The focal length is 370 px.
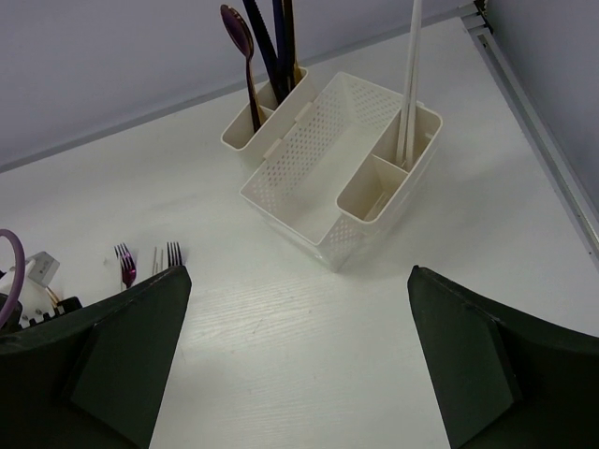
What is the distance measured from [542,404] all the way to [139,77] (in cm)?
69.3

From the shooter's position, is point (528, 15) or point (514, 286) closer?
point (514, 286)

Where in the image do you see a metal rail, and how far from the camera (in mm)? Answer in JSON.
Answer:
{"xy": [533, 122], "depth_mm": 482}

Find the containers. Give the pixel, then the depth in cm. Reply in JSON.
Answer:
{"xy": [328, 159], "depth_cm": 52.1}

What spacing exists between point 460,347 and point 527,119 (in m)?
0.50

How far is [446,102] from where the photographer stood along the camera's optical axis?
51.0 cm

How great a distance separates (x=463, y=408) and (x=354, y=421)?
33.1 centimetres

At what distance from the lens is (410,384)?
0.39 m

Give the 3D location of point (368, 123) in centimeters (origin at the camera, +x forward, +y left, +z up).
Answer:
(51.1, -10.0, 13.7)

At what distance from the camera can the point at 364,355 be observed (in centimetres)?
41.1

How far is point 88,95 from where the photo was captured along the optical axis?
2.089ft

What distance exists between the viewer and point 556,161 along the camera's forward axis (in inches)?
17.68

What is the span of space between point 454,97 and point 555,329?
499 mm

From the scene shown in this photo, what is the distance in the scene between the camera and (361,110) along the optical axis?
492 mm

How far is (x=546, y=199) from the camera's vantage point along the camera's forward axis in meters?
0.42

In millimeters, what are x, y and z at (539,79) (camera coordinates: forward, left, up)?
(492, -329, 193)

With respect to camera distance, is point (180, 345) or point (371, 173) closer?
point (371, 173)

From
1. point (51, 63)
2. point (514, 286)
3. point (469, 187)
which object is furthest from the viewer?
point (51, 63)

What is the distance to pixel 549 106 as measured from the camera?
1.586 feet
